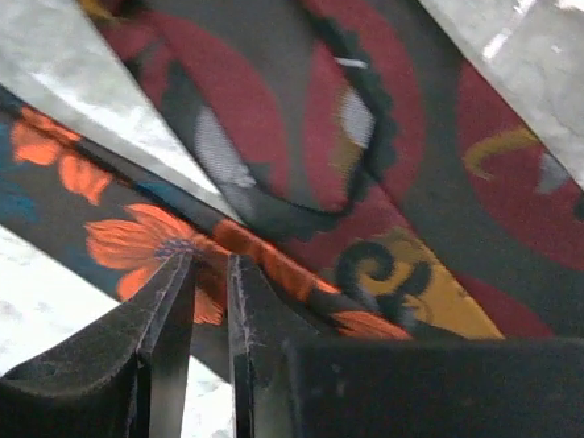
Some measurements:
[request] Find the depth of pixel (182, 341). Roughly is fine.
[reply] About 5 inches.
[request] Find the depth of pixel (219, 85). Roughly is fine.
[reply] About 5 inches.
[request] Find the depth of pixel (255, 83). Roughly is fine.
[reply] About 5 inches.
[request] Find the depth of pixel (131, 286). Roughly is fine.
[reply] About 6 inches.
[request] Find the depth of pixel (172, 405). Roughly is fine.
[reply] About 4 inches.
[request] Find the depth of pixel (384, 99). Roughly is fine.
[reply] About 5 inches.
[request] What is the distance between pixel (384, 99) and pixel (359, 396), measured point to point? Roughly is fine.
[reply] About 4 inches.
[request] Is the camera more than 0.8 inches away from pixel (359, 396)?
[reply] Yes.
